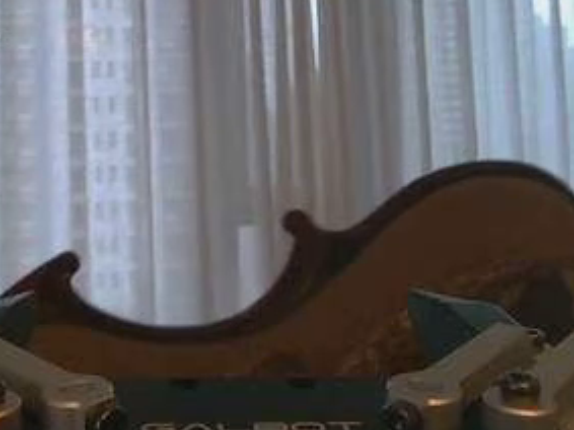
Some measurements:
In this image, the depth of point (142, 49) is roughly 2.42 m.
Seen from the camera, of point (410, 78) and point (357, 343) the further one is point (410, 78).
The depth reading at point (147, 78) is 2.42 m.
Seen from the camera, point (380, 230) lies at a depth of 2.00 m.
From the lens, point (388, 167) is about 2.67 m away.
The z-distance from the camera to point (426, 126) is 2.70 m.
